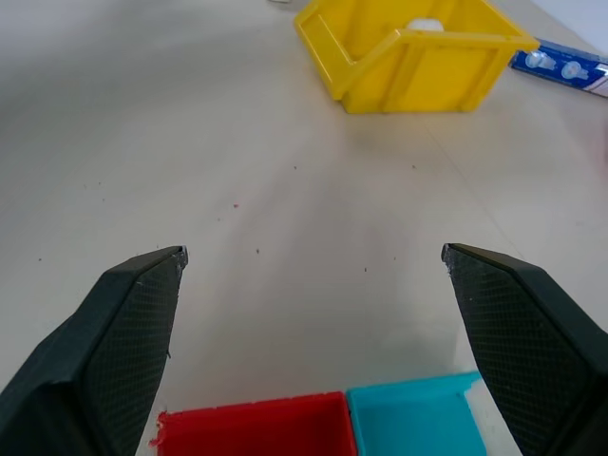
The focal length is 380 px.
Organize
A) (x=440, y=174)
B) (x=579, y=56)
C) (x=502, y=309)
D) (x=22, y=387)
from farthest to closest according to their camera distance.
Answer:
1. (x=579, y=56)
2. (x=440, y=174)
3. (x=502, y=309)
4. (x=22, y=387)

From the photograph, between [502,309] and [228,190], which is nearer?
[502,309]

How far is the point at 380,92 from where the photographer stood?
0.33 m

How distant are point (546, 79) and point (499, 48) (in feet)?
0.75

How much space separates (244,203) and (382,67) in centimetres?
16.6

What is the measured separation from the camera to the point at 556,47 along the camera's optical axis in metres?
0.47

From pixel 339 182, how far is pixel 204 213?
10.8 centimetres

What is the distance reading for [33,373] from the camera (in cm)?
5.4

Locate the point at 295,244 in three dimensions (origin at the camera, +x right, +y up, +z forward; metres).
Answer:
(-0.003, -0.012, 0.249)

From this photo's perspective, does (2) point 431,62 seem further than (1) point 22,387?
Yes

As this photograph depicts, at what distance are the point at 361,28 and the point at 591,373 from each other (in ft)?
1.37

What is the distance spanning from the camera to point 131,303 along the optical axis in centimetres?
6.9

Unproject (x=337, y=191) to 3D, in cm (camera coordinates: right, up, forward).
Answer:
(2.9, 2.8, 28.8)

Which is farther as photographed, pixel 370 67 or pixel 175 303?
pixel 370 67

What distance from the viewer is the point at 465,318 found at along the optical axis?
9.2cm

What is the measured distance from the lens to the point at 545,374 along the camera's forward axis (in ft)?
0.21

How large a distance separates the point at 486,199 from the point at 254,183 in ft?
0.66

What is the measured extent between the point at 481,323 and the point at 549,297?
20 mm

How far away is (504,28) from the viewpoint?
0.37 meters

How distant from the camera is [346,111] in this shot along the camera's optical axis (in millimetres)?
348

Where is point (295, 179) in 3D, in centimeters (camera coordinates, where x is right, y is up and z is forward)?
(-0.3, 3.7, 28.8)

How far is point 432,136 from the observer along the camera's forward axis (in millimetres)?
361

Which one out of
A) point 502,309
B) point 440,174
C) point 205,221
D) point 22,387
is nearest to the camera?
point 22,387
